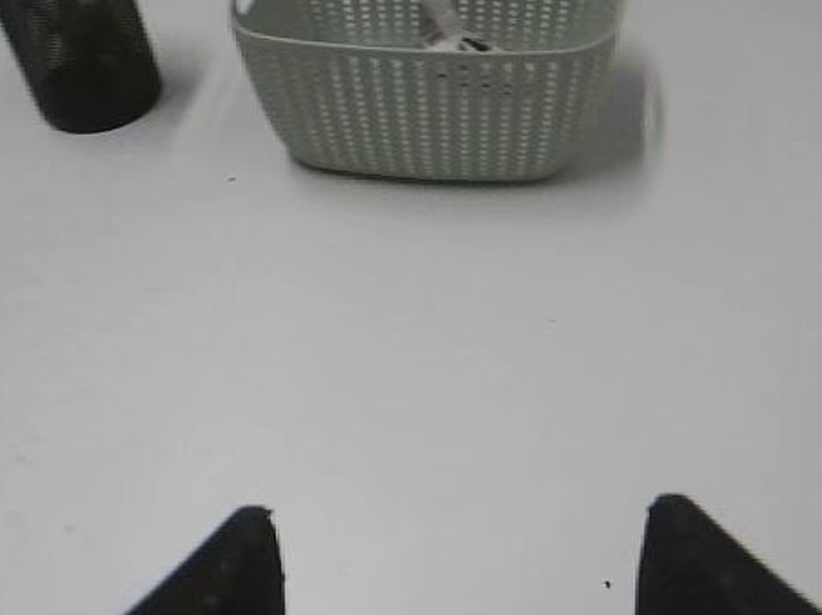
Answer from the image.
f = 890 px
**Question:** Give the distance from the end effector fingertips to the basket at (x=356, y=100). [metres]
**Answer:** 0.386 m

